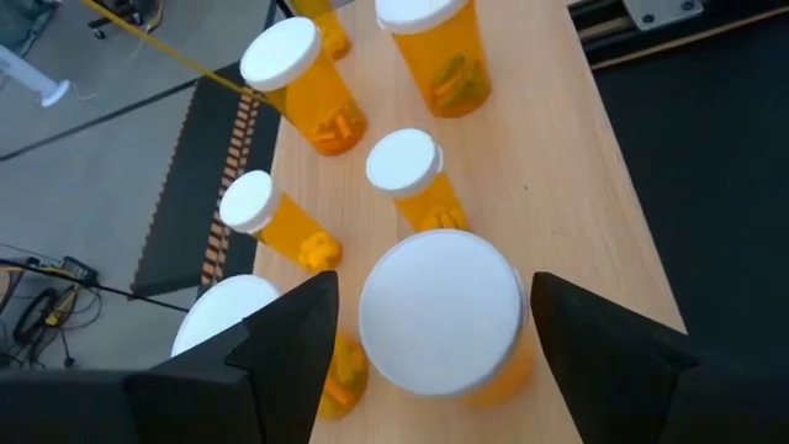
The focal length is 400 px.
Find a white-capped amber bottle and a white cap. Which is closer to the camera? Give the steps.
White-capped amber bottle: at (407, 173), depth ≈ 13.7 cm
White cap: at (441, 304), depth ≈ 10.3 cm
Depths: 10.3 < 13.7
Closer: white cap
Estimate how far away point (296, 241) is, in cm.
18.4
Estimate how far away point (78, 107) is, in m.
3.157
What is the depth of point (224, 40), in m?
2.652
